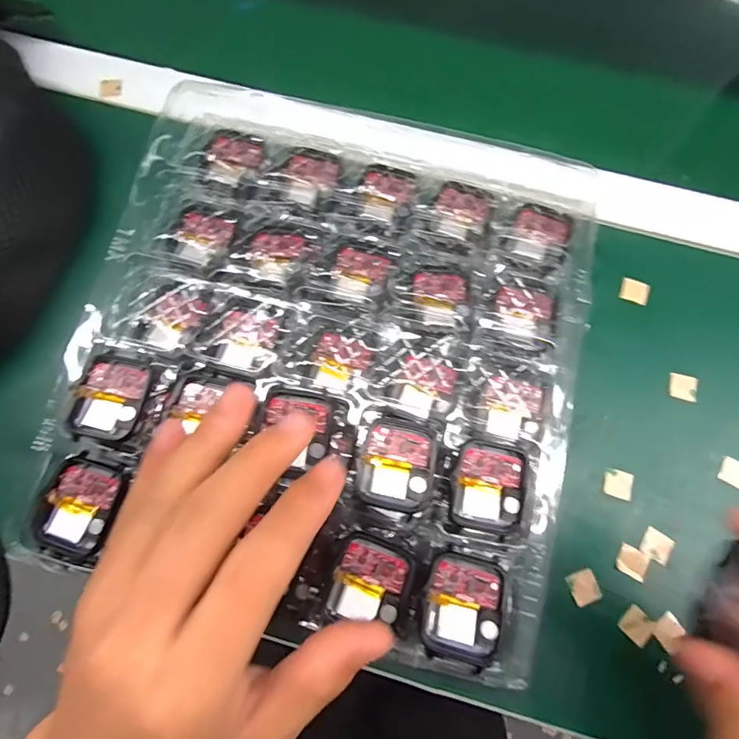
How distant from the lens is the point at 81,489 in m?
0.224

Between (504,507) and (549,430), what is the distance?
0.054 metres

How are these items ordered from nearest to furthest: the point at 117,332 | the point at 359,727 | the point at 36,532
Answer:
the point at 36,532, the point at 117,332, the point at 359,727

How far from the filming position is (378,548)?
0.217 meters

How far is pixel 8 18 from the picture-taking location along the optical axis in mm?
299

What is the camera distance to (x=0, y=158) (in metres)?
0.250

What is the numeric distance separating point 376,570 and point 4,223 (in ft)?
0.905

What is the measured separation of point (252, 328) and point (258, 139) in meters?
0.123

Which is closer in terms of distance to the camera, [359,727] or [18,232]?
[18,232]

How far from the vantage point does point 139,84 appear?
331 mm

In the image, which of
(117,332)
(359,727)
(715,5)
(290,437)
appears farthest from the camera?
(715,5)

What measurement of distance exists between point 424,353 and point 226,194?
0.500ft

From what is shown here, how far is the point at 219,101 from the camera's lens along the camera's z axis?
0.262 metres

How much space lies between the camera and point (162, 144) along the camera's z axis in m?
0.257

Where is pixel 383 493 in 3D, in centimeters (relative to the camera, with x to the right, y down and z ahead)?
(0.7, 6.1, 22.2)

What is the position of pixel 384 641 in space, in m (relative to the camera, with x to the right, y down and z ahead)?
(0.005, 0.092, 0.152)

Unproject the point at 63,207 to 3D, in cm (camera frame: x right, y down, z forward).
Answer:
(-19.2, -10.2, 27.6)

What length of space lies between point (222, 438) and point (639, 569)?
0.782ft

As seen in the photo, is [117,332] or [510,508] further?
[117,332]

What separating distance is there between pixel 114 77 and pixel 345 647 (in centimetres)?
39.1

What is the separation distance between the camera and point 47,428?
22.5 cm

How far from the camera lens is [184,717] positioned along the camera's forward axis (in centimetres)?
12.8

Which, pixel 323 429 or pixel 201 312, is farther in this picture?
pixel 201 312
